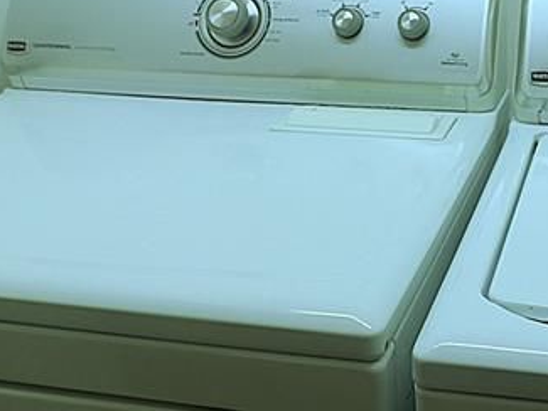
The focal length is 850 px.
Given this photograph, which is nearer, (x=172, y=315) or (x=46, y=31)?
(x=172, y=315)

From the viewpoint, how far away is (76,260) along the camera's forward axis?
32.4 inches

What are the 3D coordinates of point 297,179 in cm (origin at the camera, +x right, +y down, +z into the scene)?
(3, -3, 95)

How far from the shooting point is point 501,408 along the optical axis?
628mm

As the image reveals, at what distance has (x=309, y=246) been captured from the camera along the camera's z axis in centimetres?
79

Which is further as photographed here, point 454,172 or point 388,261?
point 454,172

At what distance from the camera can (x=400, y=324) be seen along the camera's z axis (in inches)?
27.7

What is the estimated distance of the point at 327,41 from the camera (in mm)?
1182

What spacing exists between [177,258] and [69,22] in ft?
2.27

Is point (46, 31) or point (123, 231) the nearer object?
point (123, 231)

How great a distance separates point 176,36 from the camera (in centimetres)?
129

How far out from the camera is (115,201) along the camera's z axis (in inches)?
37.3

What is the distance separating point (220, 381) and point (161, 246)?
5.9 inches

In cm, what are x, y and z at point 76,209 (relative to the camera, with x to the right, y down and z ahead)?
(-19, 0, 93)

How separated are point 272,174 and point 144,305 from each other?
27 cm

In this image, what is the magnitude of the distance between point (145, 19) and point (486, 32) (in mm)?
508

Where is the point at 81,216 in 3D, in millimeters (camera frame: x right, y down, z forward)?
(-181, 9, 918)

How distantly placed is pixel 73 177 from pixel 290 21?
38 cm

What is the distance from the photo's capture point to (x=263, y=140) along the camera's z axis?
42.7 inches

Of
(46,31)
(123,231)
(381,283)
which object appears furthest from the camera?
(46,31)

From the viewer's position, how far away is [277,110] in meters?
1.20

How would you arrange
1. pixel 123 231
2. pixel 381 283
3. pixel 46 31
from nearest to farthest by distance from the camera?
1. pixel 381 283
2. pixel 123 231
3. pixel 46 31

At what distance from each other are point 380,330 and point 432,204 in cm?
22
